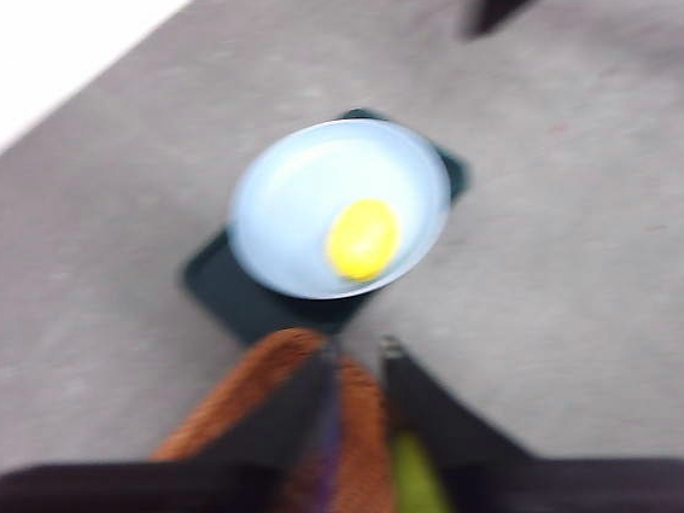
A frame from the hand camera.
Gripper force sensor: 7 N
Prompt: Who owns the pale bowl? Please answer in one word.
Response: Unknown

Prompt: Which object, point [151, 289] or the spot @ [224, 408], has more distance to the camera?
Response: Seen from the camera, of point [151, 289] and the spot @ [224, 408] the further one is point [151, 289].

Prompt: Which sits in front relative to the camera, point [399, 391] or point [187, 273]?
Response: Between point [399, 391] and point [187, 273], the lens is nearest to point [399, 391].

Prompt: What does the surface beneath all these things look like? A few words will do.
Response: Plain, mottled grey surface

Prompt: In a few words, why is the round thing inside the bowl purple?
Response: It's yellow, not purple.

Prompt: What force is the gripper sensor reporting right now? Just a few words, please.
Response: 7 N

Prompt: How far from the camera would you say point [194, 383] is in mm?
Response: In camera coordinates, point [194, 383] has a depth of 480 millimetres.

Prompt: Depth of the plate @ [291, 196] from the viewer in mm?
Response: In camera coordinates, the plate @ [291, 196] has a depth of 541 millimetres.

